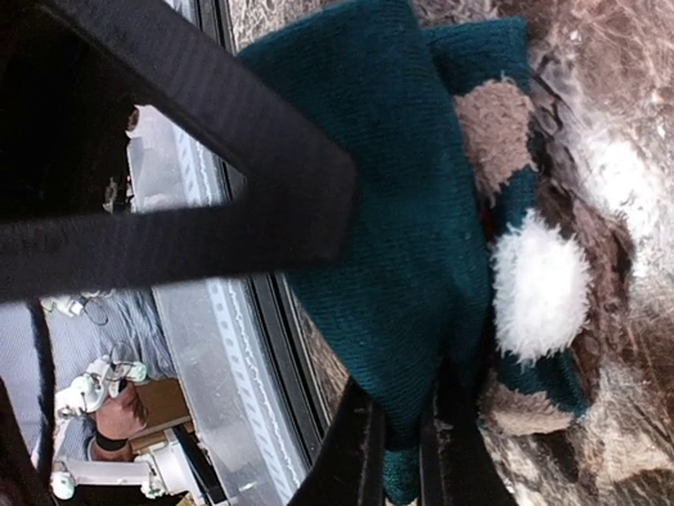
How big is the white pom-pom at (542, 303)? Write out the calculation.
Real span: about 2.2 cm
Opposite edges: (539, 216), (544, 354)
Span in pixels = sqrt((544 - 539)^2 + (354 - 216)^2) = 138 px
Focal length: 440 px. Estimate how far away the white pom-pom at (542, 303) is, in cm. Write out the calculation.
Distance = focal length * real span / span in pixels = 440 * 2.2 / 138 = 7.0 cm
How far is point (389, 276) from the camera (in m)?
0.07
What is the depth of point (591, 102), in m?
0.06
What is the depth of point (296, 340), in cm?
17.2
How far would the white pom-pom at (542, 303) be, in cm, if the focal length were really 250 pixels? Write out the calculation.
Distance = focal length * real span / span in pixels = 250 * 2.2 / 138 = 4.0 cm
